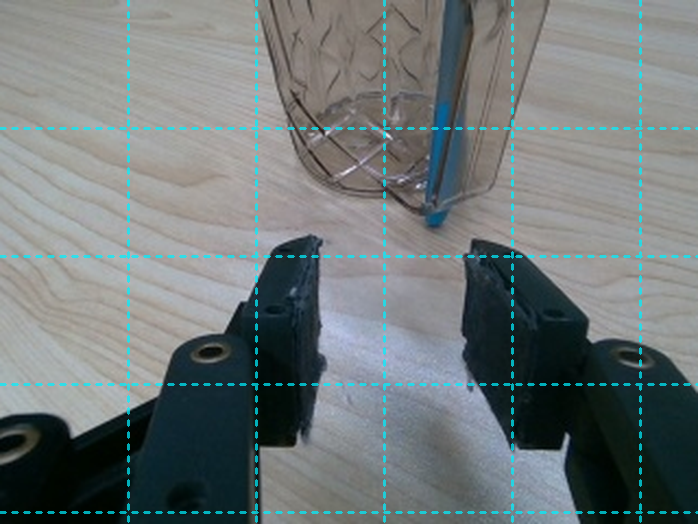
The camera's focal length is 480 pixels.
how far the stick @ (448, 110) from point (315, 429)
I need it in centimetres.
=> 8.9 centimeters
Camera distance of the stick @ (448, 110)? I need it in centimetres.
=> 11.7 centimeters
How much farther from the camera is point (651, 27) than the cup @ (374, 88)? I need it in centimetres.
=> 9.3 centimeters
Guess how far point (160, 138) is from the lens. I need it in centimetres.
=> 21.4 centimeters
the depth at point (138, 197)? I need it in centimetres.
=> 19.1 centimeters
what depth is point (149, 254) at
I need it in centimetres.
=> 17.1 centimeters
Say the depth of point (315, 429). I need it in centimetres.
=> 12.6 centimeters
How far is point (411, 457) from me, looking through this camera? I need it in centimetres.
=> 12.0 centimeters
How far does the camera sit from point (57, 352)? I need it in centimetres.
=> 15.0 centimeters
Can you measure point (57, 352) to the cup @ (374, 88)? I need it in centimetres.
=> 12.8 centimeters
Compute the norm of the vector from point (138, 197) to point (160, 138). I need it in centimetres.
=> 3.8 centimeters
